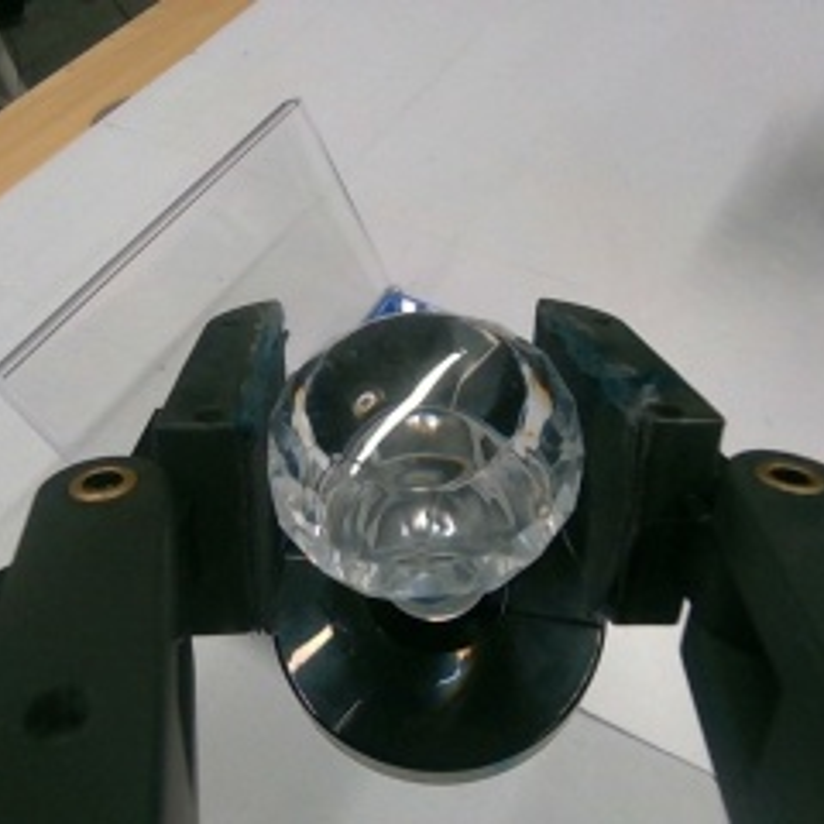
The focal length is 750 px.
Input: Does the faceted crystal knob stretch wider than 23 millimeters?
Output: Yes.
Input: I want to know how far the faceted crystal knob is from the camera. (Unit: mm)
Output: 97 millimeters, roughly.
